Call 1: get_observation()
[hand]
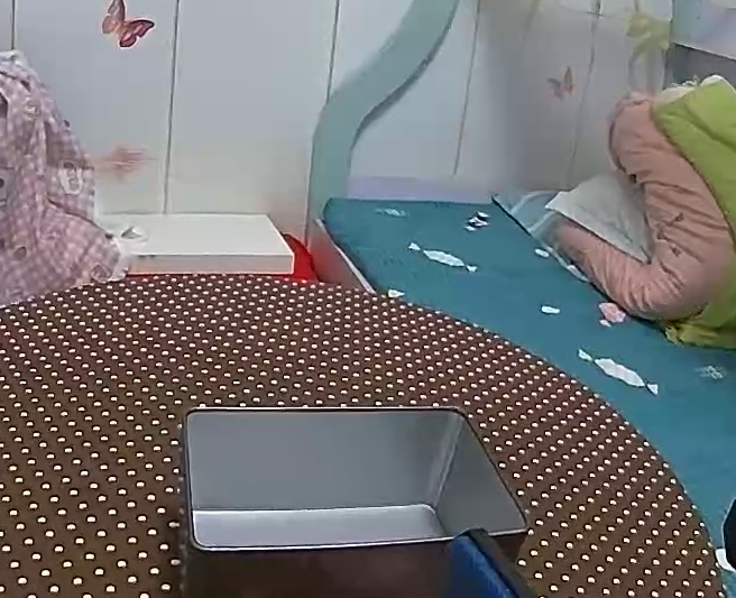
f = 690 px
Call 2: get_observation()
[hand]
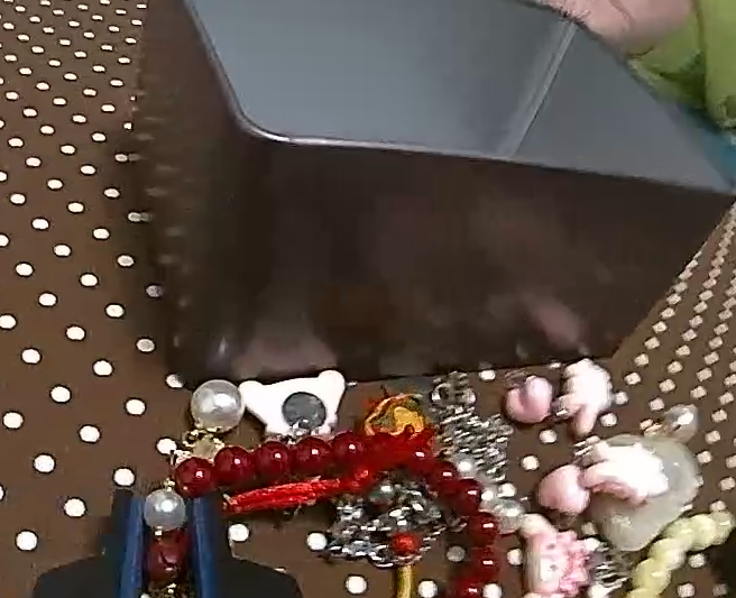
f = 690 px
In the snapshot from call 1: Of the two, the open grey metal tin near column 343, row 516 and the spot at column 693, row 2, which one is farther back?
the spot at column 693, row 2
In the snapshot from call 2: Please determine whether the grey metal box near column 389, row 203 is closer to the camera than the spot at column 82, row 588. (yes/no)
no
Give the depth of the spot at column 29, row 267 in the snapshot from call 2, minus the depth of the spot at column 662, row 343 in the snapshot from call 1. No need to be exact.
-1.2 m
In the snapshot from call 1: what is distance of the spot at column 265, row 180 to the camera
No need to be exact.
approx. 1.8 m
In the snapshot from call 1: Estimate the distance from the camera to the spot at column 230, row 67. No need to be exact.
approx. 1.6 m
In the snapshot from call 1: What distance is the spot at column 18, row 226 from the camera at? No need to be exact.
approx. 1.2 m
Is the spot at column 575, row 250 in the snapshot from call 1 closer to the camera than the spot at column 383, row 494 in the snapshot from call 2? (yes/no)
no
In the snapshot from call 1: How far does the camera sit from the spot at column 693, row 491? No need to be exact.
approx. 0.9 m
